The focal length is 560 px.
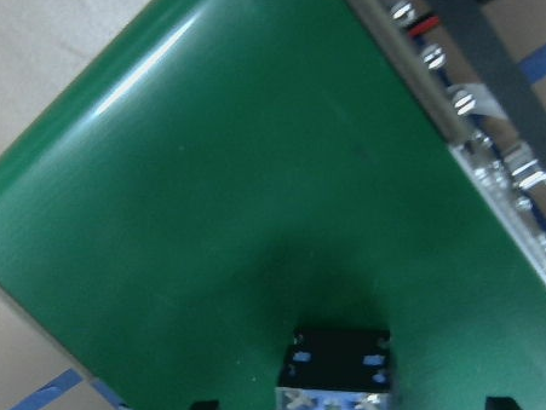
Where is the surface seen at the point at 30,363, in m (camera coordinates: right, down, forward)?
(-0.137, 0.090, 0.325)

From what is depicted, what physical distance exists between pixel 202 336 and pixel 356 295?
5.6 centimetres

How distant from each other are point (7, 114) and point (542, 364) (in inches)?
9.38

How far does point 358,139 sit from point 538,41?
0.091m

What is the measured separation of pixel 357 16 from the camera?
0.455 ft

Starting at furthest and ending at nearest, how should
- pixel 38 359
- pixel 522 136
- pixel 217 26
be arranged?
pixel 38 359, pixel 522 136, pixel 217 26

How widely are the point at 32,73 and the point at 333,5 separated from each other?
159 mm

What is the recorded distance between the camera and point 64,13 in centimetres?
23.1

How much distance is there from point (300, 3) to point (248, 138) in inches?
1.55

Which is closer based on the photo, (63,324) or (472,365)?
(472,365)

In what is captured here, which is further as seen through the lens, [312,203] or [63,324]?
[63,324]

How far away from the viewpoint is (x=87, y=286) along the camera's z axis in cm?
19.4

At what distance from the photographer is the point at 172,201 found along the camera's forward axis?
173mm

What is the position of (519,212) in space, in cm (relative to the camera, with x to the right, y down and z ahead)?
(7.5, 0.2, 16.5)

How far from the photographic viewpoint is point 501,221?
154 mm

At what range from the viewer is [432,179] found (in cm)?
15.3

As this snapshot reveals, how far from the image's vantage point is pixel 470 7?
151 mm

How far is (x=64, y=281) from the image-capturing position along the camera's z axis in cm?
19.5

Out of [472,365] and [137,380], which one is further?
[137,380]

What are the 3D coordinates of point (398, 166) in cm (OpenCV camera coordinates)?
(3.5, -1.1, 15.4)

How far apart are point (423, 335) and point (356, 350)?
22mm

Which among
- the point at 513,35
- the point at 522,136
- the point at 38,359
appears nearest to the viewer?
the point at 522,136

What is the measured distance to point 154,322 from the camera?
195 millimetres
